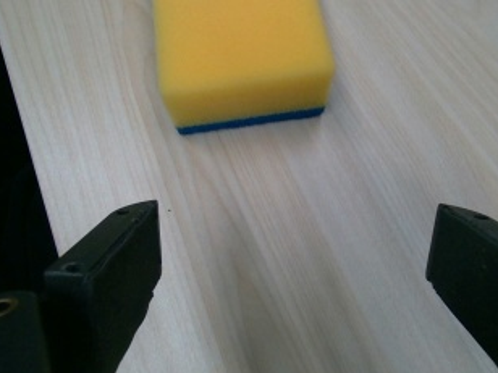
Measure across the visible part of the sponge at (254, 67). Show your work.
Physical size ~ 6.9 cm
Edges: (157, 67), (333, 67)
Apparent size = 333 - 157 = 176 px
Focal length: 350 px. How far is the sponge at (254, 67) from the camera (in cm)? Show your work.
Depth = focal length * physical size / apparent size = 350 * 6.9 / 176 = 13.7 cm
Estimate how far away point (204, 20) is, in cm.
14.2
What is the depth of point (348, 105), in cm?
16.7
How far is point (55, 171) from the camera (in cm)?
16.1
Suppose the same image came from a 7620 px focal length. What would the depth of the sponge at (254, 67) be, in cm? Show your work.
Depth = focal length * physical size / apparent size = 7620 * 6.9 / 176 = 298.7 cm
